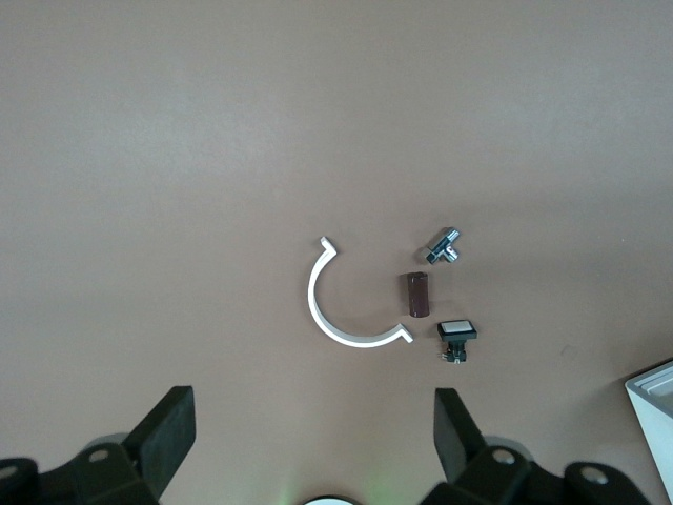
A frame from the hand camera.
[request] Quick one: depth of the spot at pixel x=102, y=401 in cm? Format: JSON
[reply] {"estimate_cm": 64.1}
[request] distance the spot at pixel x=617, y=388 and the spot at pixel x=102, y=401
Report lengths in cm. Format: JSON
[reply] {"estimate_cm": 82.0}
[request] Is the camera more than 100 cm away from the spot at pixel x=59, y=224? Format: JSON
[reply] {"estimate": false}
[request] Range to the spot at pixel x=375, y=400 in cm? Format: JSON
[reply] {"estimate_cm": 64.5}
